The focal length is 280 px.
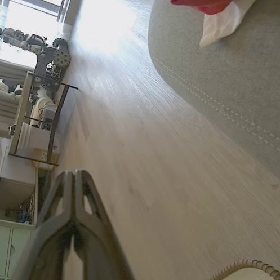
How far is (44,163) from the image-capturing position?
2374 millimetres

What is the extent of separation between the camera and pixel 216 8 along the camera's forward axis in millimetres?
310

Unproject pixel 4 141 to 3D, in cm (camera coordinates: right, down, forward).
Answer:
(-153.8, 1.8, 298.5)

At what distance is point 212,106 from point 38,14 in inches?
148.02

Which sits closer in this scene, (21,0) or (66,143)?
(66,143)

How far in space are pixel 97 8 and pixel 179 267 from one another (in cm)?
213.2

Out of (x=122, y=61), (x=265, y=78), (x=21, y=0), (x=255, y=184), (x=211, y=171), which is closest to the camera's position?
(x=265, y=78)

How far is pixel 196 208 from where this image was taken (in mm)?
772

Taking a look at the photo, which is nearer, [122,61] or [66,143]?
[122,61]

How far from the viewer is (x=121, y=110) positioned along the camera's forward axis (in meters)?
1.366

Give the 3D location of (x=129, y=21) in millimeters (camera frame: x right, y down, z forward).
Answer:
(-55, -633, 1514)

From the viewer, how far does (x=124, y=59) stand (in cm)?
148.3

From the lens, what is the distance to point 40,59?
3.085 m

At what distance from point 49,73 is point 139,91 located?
238.2 centimetres

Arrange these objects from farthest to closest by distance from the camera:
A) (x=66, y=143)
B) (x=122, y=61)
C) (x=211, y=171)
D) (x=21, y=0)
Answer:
1. (x=21, y=0)
2. (x=66, y=143)
3. (x=122, y=61)
4. (x=211, y=171)

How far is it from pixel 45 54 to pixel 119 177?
2384mm

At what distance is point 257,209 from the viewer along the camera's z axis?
2.032ft

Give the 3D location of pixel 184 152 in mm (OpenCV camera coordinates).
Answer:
(121, 36, 869)

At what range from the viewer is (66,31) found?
3431mm

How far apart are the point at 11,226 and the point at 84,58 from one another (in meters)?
1.511

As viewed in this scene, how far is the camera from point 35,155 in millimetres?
2371

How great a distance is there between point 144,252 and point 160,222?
0.410 feet

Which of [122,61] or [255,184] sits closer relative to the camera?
[255,184]
